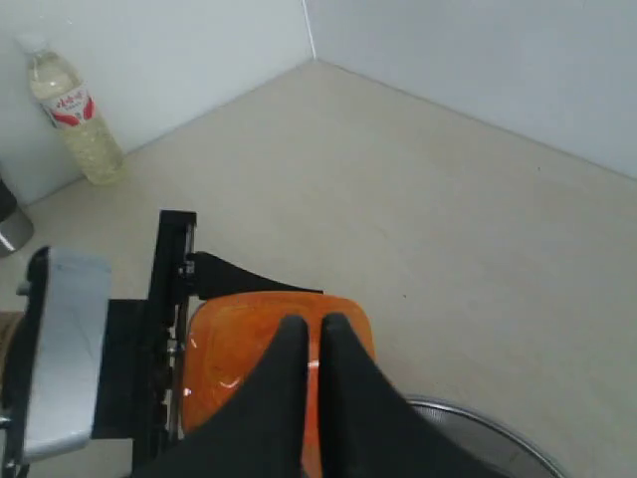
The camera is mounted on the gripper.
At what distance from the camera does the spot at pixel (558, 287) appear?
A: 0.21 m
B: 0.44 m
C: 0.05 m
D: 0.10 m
B
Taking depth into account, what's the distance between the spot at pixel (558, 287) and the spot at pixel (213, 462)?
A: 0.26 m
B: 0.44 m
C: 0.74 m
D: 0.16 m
B
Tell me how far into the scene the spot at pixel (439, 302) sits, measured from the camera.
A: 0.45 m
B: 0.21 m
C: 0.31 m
A
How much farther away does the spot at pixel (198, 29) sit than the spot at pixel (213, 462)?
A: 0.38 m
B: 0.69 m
B
